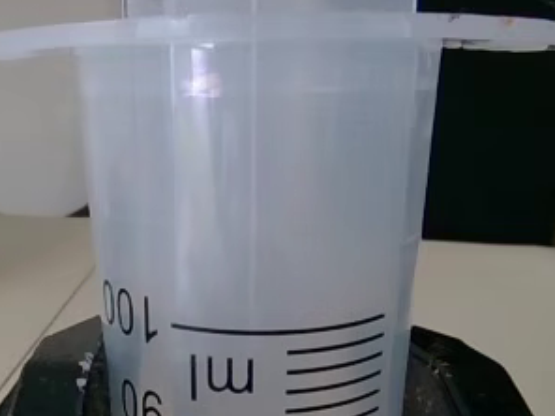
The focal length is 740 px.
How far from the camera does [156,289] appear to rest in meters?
0.075

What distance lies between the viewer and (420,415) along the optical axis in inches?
3.20

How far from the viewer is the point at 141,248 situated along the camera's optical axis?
7.6 centimetres

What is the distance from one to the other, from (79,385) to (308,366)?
0.077 feet

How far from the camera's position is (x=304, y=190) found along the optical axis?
7.4cm

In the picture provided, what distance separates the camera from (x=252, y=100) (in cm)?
7.2

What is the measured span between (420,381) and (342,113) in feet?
0.101

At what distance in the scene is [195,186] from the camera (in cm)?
7.3

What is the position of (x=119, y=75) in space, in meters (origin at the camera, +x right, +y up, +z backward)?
(-0.016, 0.013, -0.075)

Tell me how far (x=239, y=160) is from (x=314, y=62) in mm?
11

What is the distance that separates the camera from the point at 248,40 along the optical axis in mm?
70

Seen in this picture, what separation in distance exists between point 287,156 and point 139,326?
0.94 inches

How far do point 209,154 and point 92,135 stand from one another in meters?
0.015

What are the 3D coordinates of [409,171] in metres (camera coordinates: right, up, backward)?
(0.013, 0.004, -0.080)

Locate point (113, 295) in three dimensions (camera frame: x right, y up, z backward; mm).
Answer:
(-18, -10, -79)

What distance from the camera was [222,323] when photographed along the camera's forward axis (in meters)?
0.074

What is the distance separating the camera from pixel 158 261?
0.075m
